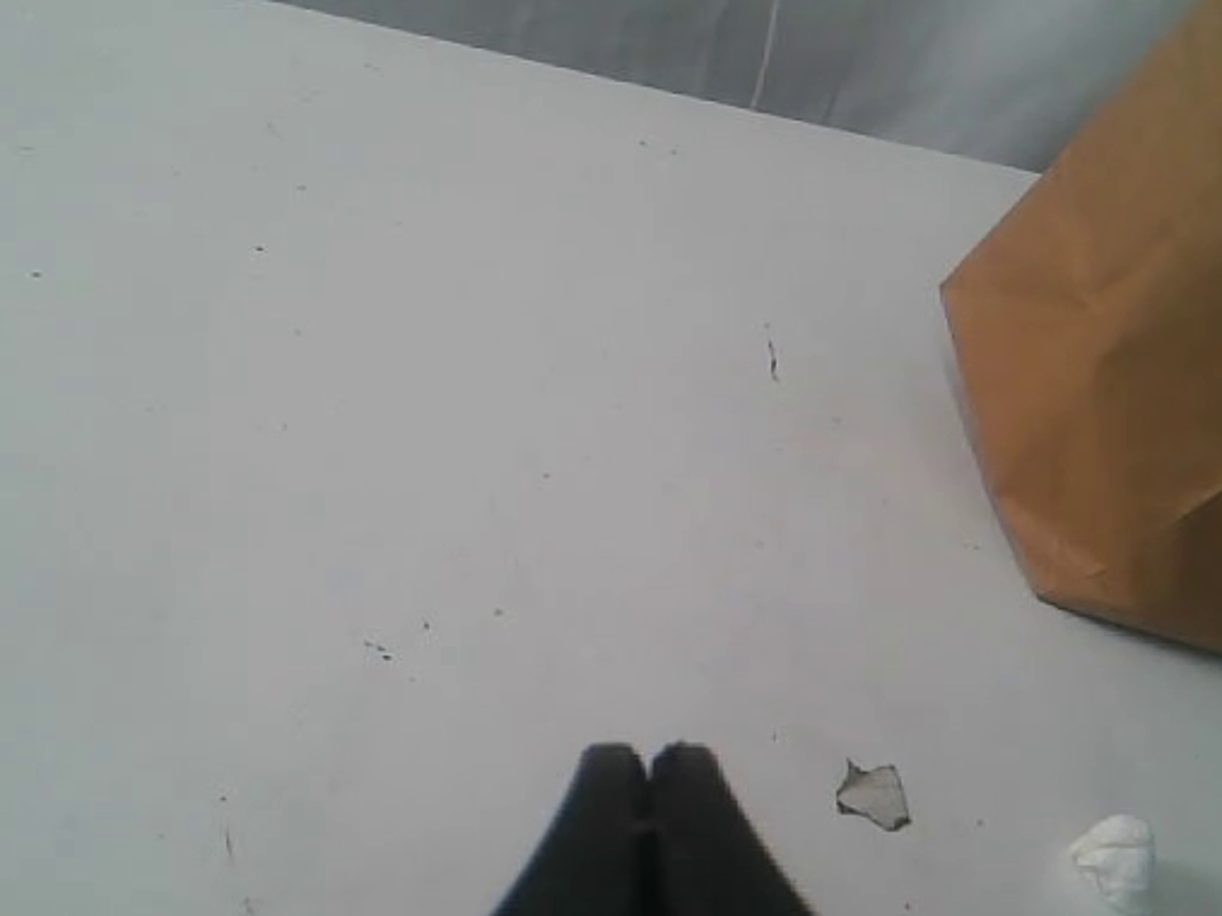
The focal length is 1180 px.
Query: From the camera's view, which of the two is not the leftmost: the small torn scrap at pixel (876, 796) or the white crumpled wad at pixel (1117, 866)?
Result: The white crumpled wad.
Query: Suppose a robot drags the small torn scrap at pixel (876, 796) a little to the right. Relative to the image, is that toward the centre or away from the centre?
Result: Away from the centre.
